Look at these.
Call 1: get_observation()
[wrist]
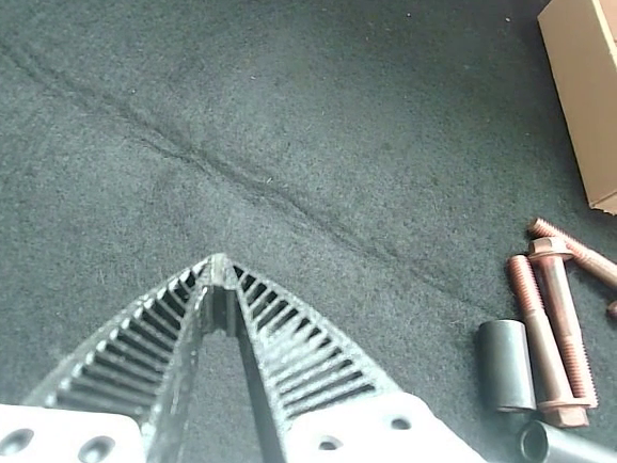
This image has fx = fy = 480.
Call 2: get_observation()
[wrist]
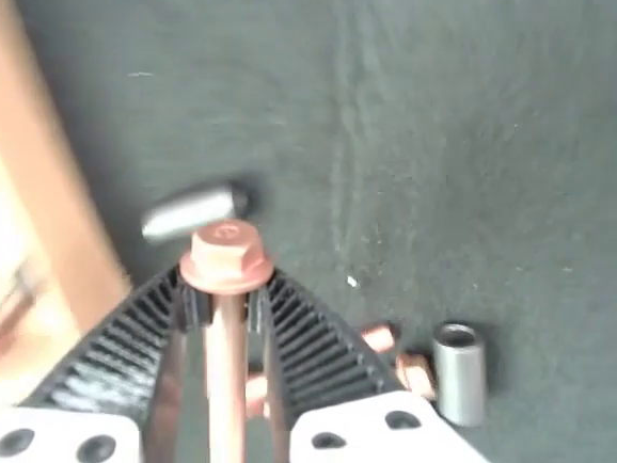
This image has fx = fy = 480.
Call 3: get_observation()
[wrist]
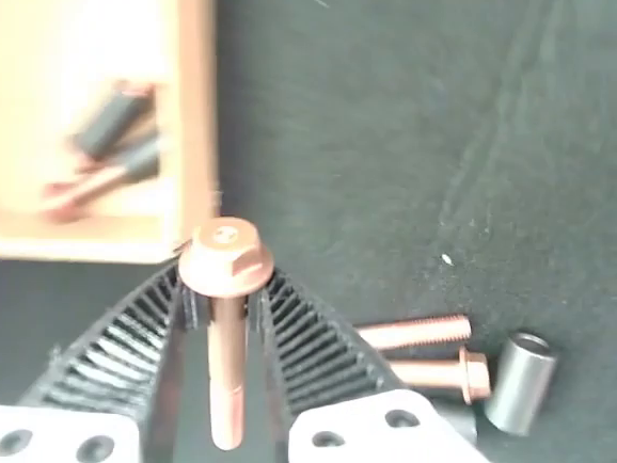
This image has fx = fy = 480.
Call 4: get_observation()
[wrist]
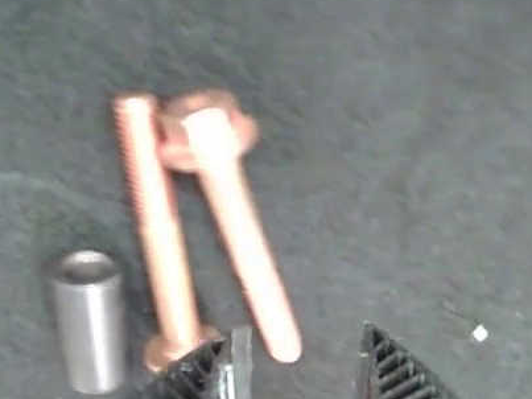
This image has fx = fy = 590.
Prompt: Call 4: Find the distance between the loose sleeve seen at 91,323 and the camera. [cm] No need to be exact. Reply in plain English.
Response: From where the picture was taken, the loose sleeve seen at 91,323 is about 15 centimetres away.

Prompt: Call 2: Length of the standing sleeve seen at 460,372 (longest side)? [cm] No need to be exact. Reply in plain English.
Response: The real-world length of the standing sleeve seen at 460,372 comes to approximately 4 centimetres.

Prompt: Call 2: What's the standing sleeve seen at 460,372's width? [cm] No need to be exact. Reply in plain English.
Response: To fit around the standing sleeve seen at 460,372, the fingers should spread 2 centimetres.

